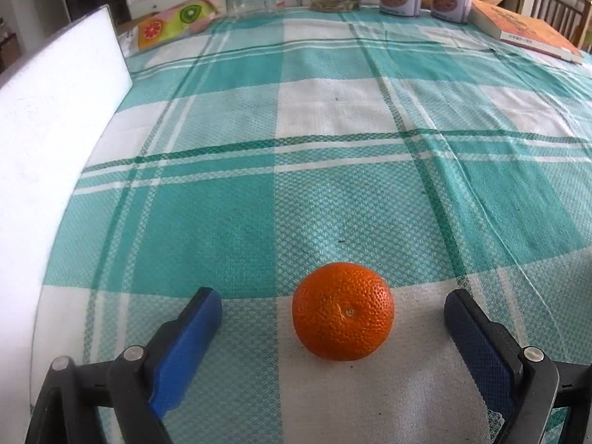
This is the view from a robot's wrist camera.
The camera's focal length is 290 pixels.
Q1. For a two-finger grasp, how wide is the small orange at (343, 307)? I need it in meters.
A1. 0.033

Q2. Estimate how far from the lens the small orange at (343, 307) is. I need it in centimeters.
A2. 8.8

